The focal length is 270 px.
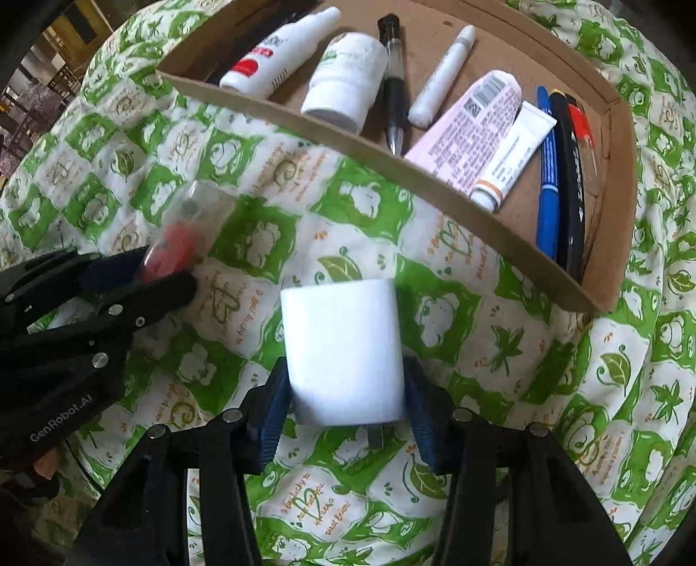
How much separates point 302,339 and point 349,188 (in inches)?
2.97

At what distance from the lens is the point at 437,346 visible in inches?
4.50

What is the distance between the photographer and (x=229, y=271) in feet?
0.41

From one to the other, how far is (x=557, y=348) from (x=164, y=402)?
8.24 inches

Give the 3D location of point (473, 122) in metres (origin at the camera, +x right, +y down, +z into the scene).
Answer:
(0.064, -0.087, 0.105)

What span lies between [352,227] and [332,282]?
2.7 centimetres

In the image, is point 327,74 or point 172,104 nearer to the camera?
point 327,74

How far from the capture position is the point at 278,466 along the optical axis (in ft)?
0.34

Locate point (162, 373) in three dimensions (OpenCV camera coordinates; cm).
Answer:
(-9.7, 4.2, 11.0)

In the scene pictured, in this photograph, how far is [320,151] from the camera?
0.13 m

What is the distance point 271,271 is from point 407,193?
75 mm

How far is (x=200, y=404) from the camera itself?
0.372ft

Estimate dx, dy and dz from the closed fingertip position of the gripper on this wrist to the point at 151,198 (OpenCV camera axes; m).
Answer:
(-0.135, -0.101, 0.009)

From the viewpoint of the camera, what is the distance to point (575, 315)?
0.360ft

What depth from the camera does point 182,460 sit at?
5.9 cm

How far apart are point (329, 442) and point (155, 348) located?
101 millimetres

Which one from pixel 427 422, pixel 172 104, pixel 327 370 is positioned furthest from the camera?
pixel 172 104

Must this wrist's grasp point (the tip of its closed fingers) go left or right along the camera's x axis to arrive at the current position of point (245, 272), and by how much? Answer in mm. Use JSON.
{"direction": "left", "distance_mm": 51}

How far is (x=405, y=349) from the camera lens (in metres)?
0.12

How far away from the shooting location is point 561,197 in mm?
104

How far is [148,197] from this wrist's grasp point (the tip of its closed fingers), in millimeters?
173

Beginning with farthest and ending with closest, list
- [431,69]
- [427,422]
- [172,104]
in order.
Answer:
[172,104], [431,69], [427,422]

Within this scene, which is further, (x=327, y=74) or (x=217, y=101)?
(x=217, y=101)

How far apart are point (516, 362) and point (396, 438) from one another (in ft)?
0.23

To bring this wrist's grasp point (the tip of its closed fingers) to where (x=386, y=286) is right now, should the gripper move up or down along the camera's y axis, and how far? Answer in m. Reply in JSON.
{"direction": "up", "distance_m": 0.039}

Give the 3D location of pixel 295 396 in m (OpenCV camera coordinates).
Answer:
(-0.020, 0.040, 0.096)
